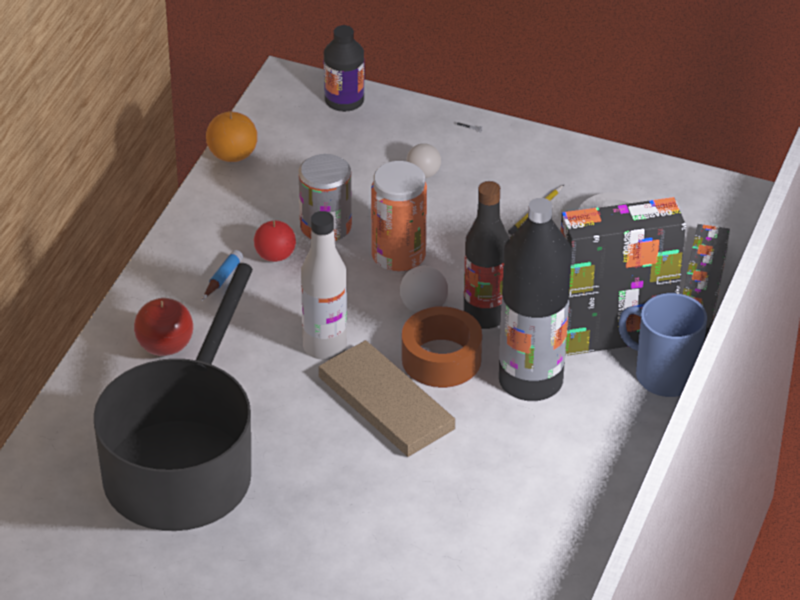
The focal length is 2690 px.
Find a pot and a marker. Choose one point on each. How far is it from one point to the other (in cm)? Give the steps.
Pot: pixel (177, 434), depth: about 354.3 cm
Marker: pixel (223, 272), depth: about 375.0 cm
Offset in the image plane: about 22.1 cm
Depth offset = 375.0 - 354.3 = 20.7 cm
Straight-line distance = sqrt(offset in the image plane^2 + depth offset^2) = sqrt(22.1^2 + 20.7^2) = 30.3 cm
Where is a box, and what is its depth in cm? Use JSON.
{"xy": [387, 398], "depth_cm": 356.7}
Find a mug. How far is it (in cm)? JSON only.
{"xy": [667, 342], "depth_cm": 353.4}
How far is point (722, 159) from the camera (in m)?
4.981
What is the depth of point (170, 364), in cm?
349.1
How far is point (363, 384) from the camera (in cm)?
358.5
